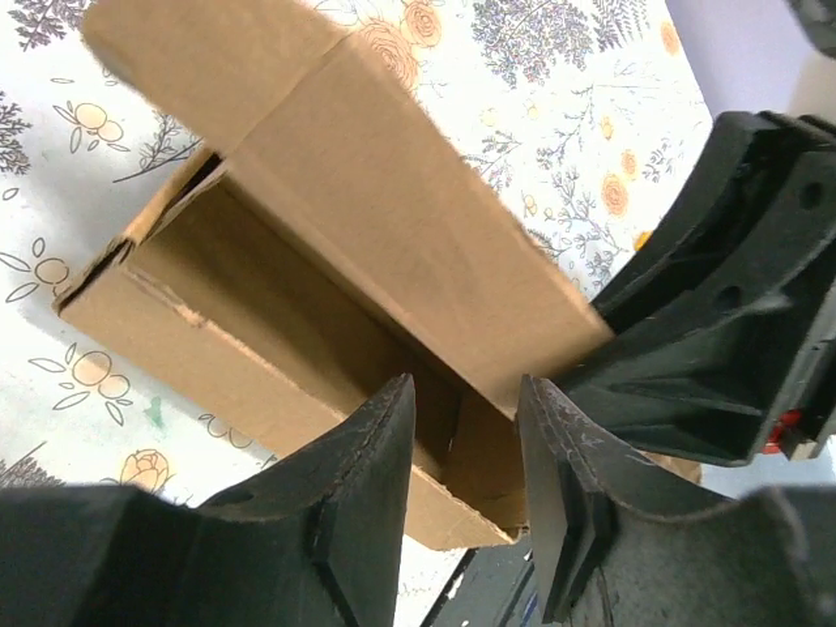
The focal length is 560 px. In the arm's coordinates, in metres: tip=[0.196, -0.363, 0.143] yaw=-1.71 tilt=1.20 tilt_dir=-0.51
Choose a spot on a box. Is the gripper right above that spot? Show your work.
Box: at (301, 280)
Where the gripper would land: (264, 401)
Offset right in the image ≈ 0.010 m
Offset up in the image ≈ 0.055 m
Image right, in the arm's axes = (cos(yaw), sin(yaw)) = (cos(-1.71), sin(-1.71)) = (-0.139, -0.990)
Image up, in the arm's axes = (-sin(yaw), cos(yaw)) = (0.990, -0.139)
Move = offset right × image right + offset up × image up = 0.010 × (-0.139, -0.990) + 0.055 × (0.990, -0.139) = (0.053, -0.018) m
New position = tip + move = (0.196, -0.363) + (0.053, -0.018) = (0.249, -0.381) m
Distance to move = √(0.053² + (-0.018)²) = 0.056 m
Lined up (within 0.02 m)? 0.056 ≥ 0.02, so no
